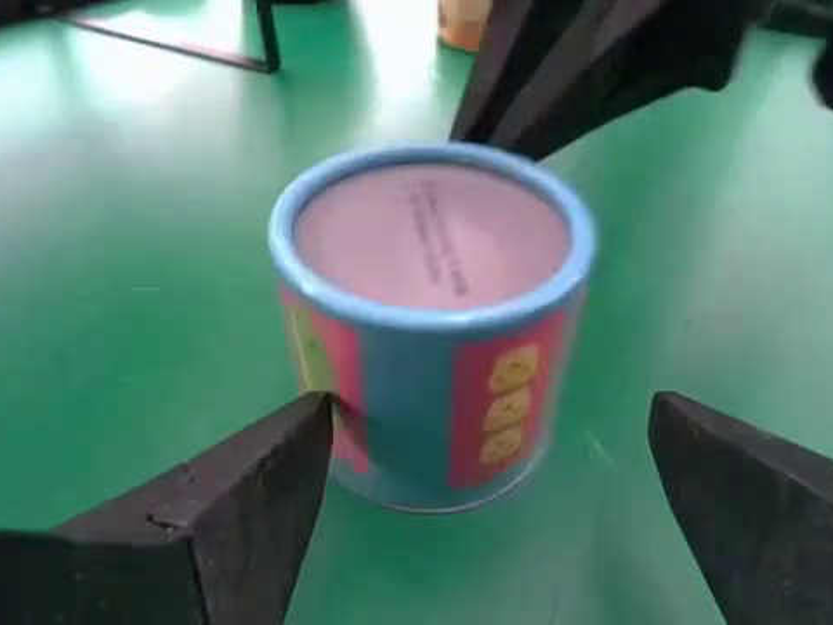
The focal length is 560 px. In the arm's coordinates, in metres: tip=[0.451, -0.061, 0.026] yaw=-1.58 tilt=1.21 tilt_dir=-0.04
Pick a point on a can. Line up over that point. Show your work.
Can: pixel (431, 278)
Going straight down, the gripper lands at: (494, 415)
Error right in the image ≈ -0.014 m
Error up in the image ≈ 0.011 m
Image right, in the arm's axes = (cos(yaw), sin(yaw)) = (cos(-1.58), sin(-1.58)) = (-0.009, -1.000)
Image up, in the arm's axes = (-sin(yaw), cos(yaw)) = (1.000, -0.009)
Move = error right * image right + error up * image up = -0.014 * (-0.009, -1.000) + 0.011 * (1.000, -0.009) = (0.011, 0.014) m
Goal = tip + move = (0.451, -0.061) + (0.011, 0.014) = (0.462, -0.047) m
Distance to move = sqrt(0.011^2 + 0.014^2) = 0.018 m
Lined up before the move (within 0.02 m)? 0.018 < 0.02, so yes
